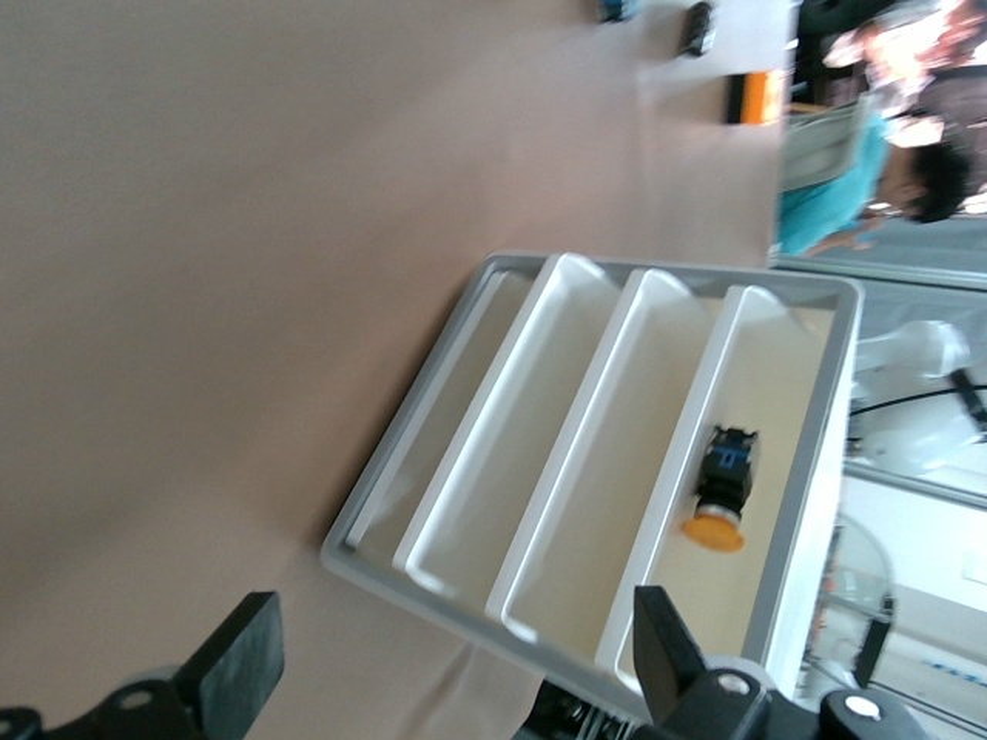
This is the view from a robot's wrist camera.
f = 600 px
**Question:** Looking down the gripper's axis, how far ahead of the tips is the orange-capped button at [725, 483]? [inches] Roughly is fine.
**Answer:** 9 inches

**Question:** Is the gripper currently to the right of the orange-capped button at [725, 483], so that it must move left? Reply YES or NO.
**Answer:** NO

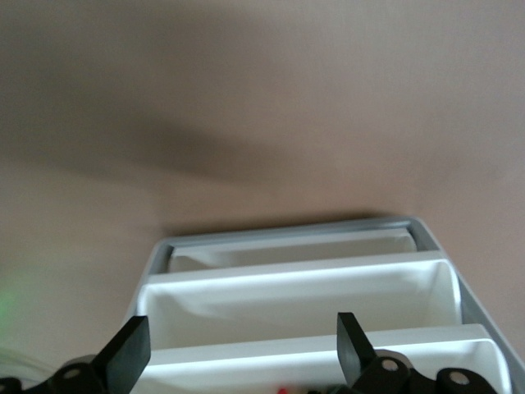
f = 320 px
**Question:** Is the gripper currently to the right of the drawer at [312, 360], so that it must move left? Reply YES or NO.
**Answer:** NO

